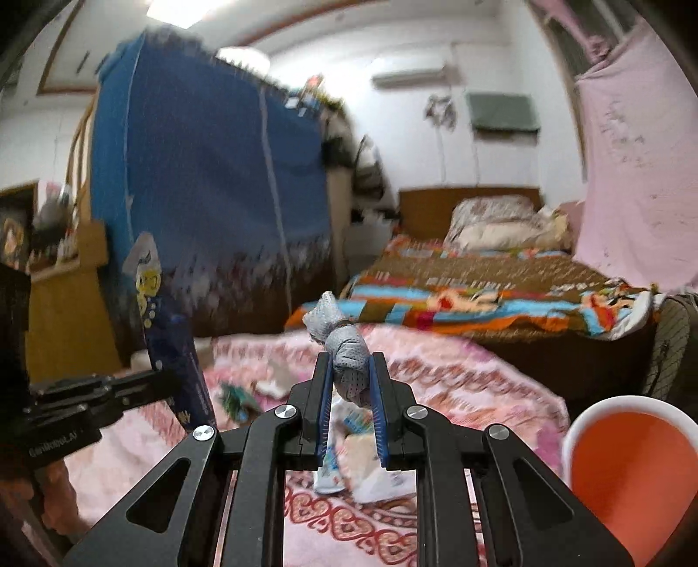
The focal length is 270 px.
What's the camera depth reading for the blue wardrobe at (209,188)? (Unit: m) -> 0.894 meters
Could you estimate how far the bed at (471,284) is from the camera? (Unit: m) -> 1.028 meters
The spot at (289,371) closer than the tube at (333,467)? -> nope
